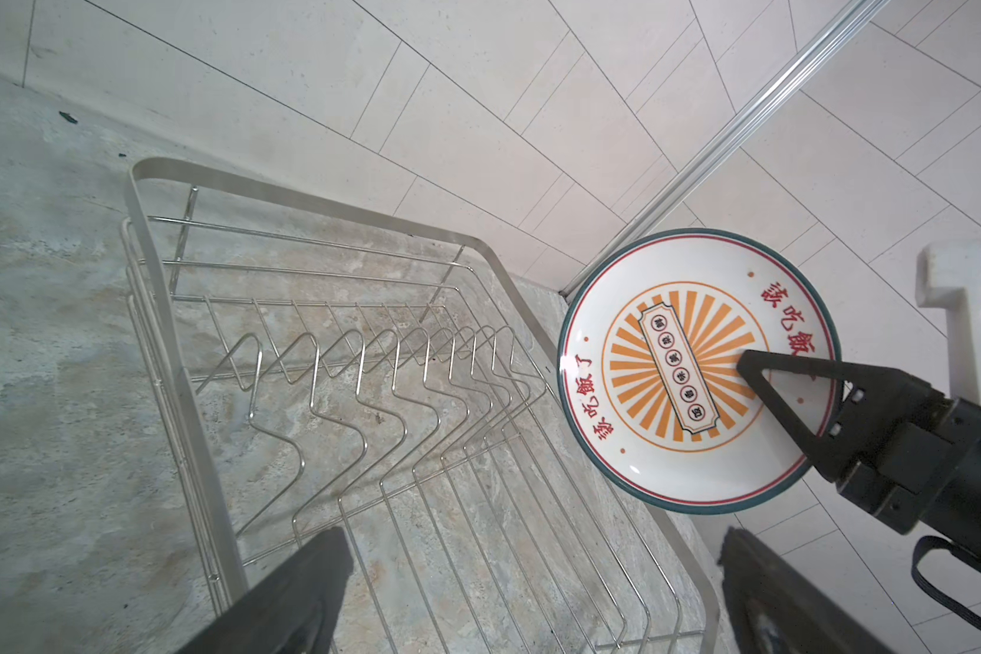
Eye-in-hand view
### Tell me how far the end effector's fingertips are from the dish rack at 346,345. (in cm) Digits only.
33.0

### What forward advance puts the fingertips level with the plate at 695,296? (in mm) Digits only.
196

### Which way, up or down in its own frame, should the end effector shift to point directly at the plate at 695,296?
down

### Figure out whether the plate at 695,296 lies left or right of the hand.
right

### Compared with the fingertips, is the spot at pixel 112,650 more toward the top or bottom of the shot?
bottom

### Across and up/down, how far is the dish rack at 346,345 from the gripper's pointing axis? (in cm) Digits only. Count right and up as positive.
-17.2, -9.6

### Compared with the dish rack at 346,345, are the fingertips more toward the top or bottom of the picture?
bottom

